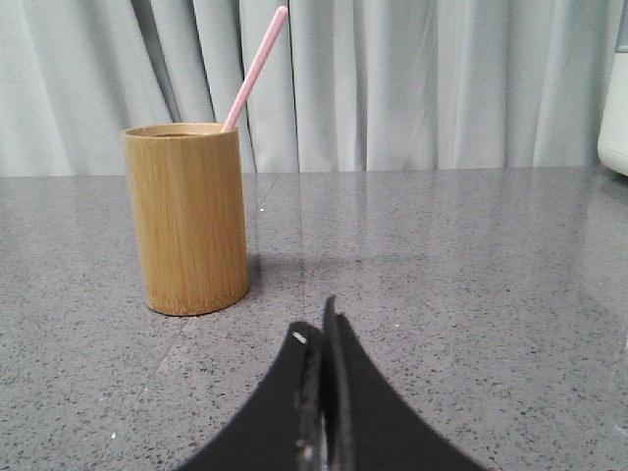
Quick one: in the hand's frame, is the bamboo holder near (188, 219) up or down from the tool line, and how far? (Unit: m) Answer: Down 0.042m.
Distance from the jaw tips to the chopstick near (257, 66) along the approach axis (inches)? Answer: ~10.0in.
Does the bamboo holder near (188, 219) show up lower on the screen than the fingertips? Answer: No.
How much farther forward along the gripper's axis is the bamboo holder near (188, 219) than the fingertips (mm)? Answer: ~212mm.
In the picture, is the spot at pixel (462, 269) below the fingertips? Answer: No.
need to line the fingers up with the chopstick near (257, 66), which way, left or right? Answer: Left.
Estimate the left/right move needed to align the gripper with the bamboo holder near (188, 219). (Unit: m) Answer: Left 0.088m.
